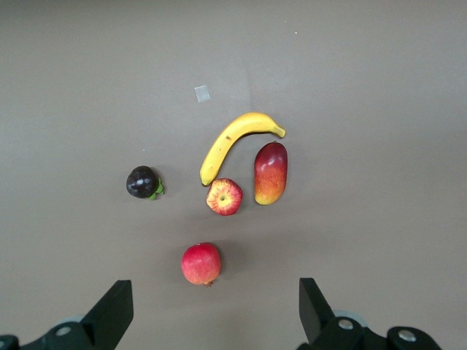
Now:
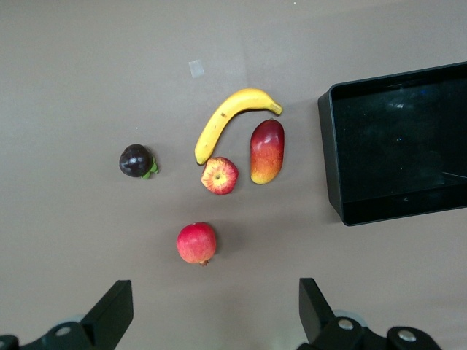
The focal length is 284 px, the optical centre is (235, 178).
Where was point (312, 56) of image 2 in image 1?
[313, 82]
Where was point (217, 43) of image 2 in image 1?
[222, 70]
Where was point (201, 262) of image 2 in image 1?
[206, 283]
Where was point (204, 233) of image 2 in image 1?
[209, 254]
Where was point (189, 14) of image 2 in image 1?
[195, 43]
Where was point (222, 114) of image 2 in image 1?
[227, 136]
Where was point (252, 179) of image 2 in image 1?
[256, 200]
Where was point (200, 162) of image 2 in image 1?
[205, 183]
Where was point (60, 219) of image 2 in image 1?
[66, 239]
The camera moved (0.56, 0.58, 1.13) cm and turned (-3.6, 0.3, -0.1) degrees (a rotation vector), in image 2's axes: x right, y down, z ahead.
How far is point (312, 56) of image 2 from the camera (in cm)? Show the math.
In image 1: (313, 82)
Lens distortion: small
Without the rotation = (313, 82) rotated by (3.6, -0.3, 0.1) degrees = (313, 62)
Parallax in y = 62 - 56 = 6 px, too small to triangulate
Estimated depth ≈ 52.6 cm
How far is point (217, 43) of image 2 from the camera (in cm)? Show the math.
In image 1: (222, 70)
Lens distortion: small
Without the rotation = (222, 70) rotated by (3.6, -0.3, 0.1) degrees = (220, 49)
Parallax in y = 49 - 43 = 6 px, too small to triangulate
Estimated depth ≈ 52.2 cm
